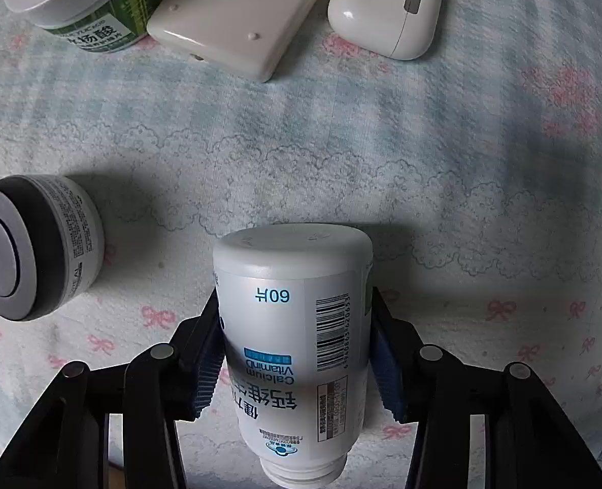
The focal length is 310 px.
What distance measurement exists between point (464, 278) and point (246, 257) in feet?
0.313

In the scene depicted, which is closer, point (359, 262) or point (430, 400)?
point (430, 400)

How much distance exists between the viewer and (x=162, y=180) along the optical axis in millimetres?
119

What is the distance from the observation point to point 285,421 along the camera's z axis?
0.091m

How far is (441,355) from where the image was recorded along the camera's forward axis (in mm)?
78

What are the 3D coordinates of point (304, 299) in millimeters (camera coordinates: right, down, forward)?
(1, 15, 83)

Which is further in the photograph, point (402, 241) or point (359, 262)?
point (402, 241)

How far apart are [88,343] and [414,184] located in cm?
17.5

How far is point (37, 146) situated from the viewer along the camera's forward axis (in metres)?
0.111

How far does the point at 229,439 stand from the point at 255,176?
0.134 metres

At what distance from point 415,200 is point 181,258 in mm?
100

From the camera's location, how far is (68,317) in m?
0.128

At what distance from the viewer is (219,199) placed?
0.120 meters

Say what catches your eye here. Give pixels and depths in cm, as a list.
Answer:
- white calcium vitamin bottle (298, 336): 8.5 cm
- grey lid (29, 249): 7.7 cm

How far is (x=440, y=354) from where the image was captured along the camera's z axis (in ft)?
0.259

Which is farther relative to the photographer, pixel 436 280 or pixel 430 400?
pixel 436 280

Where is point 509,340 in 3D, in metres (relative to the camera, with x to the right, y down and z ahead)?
(0.106, 0.051, 0.127)

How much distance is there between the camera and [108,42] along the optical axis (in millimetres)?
102
